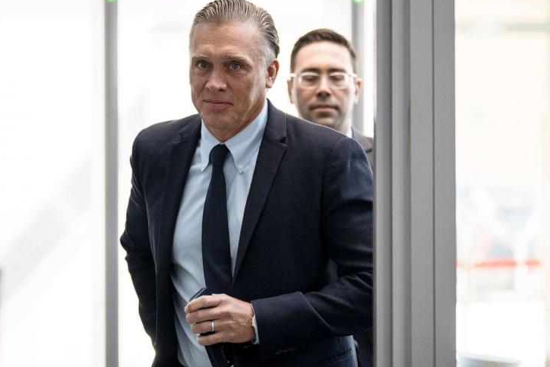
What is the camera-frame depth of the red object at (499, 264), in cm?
366.2
